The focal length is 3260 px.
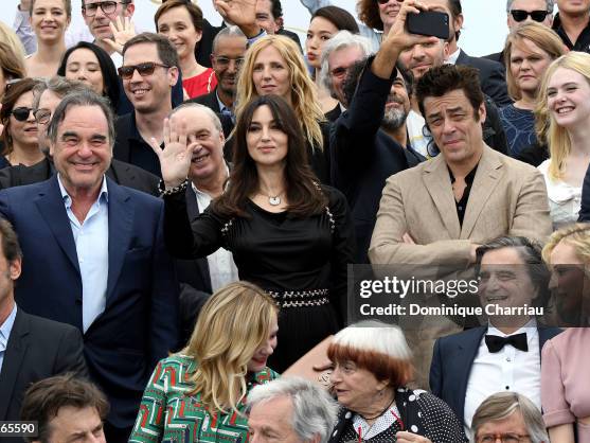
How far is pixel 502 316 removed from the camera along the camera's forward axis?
46.1ft

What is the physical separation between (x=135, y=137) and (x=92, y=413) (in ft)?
19.7

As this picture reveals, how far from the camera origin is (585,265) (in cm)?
1363

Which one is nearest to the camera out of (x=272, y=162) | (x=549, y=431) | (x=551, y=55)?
(x=549, y=431)

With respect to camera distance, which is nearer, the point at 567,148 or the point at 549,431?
the point at 549,431

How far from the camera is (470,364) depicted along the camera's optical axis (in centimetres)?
1413

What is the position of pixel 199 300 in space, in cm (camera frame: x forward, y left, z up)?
(1609, 47, -39)

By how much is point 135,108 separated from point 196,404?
5.72m

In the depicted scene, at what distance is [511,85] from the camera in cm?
2005

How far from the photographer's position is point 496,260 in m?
14.3

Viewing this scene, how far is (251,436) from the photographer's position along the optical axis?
12968mm

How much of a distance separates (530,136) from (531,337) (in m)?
5.08

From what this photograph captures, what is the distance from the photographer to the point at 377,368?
13571 mm

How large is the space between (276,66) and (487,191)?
9.83ft

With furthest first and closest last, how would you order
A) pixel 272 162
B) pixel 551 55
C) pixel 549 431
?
pixel 551 55, pixel 272 162, pixel 549 431

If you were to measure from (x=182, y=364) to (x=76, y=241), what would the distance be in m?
1.55

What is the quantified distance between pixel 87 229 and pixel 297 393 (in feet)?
8.97

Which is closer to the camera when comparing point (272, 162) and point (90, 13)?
point (272, 162)

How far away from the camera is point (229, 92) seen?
20.9 m

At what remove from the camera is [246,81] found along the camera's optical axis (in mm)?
18593

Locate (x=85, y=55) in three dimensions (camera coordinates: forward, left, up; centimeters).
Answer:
(2011, 129, 102)

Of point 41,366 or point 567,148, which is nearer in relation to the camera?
point 41,366

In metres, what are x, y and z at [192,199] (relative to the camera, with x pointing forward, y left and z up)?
(17.19, 0.54, 0.11)
